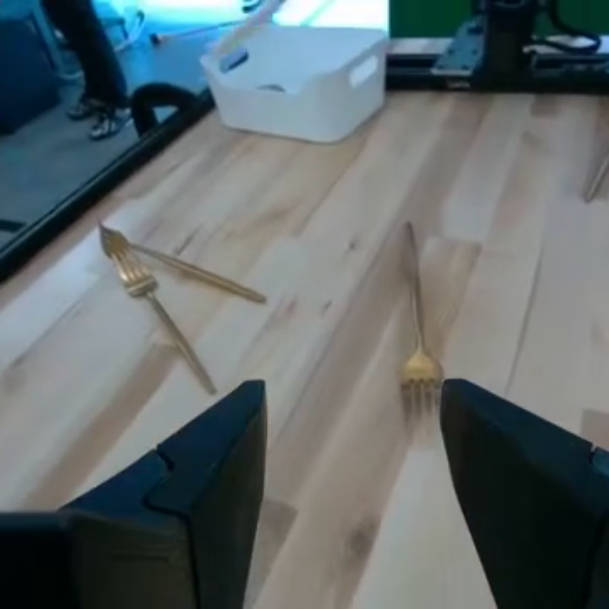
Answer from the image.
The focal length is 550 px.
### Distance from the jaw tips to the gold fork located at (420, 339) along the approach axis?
25.1cm

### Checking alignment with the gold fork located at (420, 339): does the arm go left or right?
right

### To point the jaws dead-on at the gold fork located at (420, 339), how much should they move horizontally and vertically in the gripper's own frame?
right by 6.8cm; down by 9.2cm

